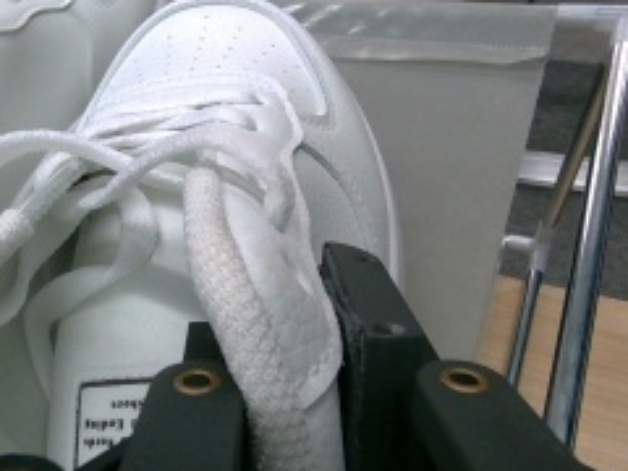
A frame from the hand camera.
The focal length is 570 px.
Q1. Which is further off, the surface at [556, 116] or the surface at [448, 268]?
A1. The surface at [556, 116].

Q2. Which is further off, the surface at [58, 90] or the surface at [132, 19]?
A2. The surface at [132, 19].

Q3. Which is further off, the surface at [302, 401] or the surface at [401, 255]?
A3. The surface at [401, 255].

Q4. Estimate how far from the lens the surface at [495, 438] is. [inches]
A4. 2.5 inches.

